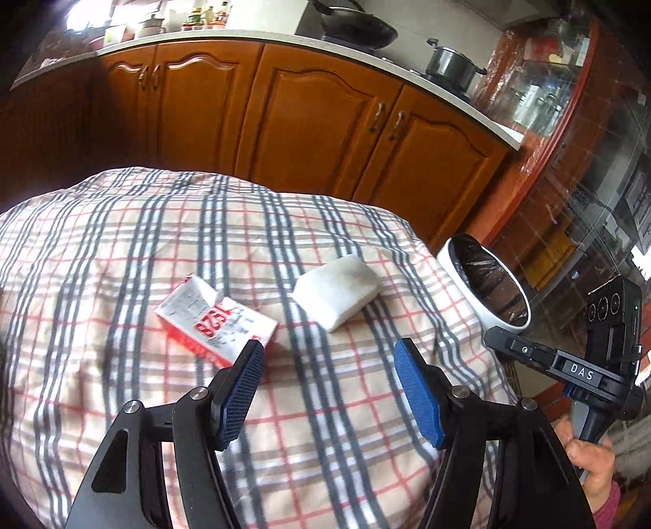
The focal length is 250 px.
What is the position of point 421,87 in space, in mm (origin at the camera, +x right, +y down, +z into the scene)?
(290, -595, 578)

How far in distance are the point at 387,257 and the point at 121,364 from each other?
1.057 feet

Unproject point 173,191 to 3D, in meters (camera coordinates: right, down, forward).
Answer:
(-0.287, -0.161, 0.386)

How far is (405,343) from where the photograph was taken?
10.5 centimetres

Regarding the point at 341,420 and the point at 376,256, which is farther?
the point at 376,256

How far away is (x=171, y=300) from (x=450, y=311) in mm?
307

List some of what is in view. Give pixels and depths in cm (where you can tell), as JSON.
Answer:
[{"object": "plaid cloth", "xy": [121, 243], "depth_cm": 20.9}, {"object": "pot", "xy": [452, 67]}, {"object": "white foam block", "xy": [337, 290], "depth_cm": 22.9}, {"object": "torn red-and-white carton", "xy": [215, 320], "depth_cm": 17.5}, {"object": "pan", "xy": [358, 29]}]

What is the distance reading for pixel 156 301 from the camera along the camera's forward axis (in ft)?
0.625

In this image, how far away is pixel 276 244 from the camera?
0.284m

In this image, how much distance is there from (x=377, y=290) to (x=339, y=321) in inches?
2.31

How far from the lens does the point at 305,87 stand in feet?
2.066

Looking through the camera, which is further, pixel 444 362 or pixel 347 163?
pixel 347 163

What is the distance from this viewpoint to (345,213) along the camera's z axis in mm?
370

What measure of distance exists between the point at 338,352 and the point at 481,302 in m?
0.219

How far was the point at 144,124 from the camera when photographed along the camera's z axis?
2.271 ft

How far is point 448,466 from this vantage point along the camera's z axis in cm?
4.4

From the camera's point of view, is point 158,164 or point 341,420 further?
point 158,164

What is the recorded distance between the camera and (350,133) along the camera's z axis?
73.4 centimetres
